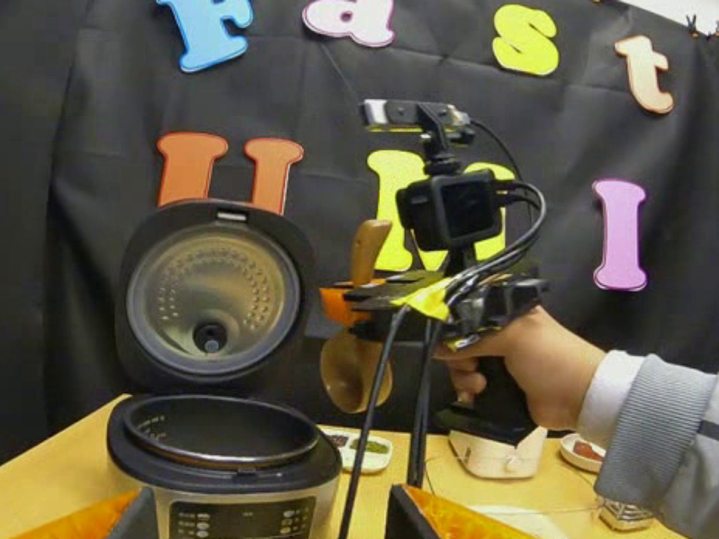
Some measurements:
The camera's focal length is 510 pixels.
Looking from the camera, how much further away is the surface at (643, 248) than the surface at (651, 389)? 71.7 centimetres.
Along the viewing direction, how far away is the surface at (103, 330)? 95.3 centimetres.
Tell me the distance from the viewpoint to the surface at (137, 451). 35.6 centimetres.
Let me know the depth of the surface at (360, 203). 101.3 centimetres.
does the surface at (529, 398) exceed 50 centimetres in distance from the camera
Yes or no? No.
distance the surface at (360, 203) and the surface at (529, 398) 74.6 centimetres.
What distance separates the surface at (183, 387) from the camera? 50.7 centimetres.
